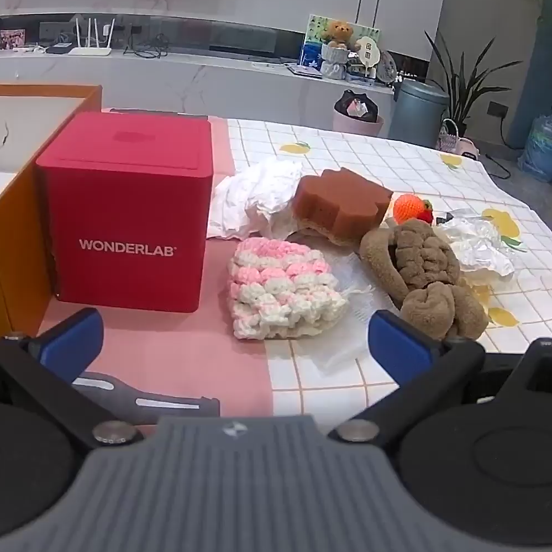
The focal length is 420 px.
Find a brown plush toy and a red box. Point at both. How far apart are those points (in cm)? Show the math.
Brown plush toy: at (414, 266), depth: about 31.7 cm
Red box: at (128, 182), depth: about 24.8 cm
Difference across the image: about 22.0 cm
Depth difference = 31.7 - 24.8 = 6.9 cm
Straight-line distance = sqrt(difference across the image^2 + depth difference^2) = sqrt(22.0^2 + 6.9^2) = 23.1 cm
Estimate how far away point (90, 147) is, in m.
0.267
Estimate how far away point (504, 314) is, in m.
0.346
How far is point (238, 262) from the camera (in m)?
0.307
